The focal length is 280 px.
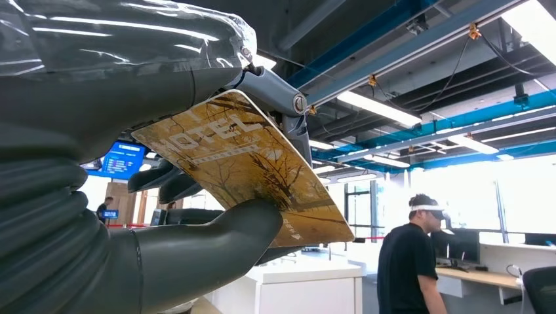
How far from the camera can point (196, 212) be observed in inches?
40.17
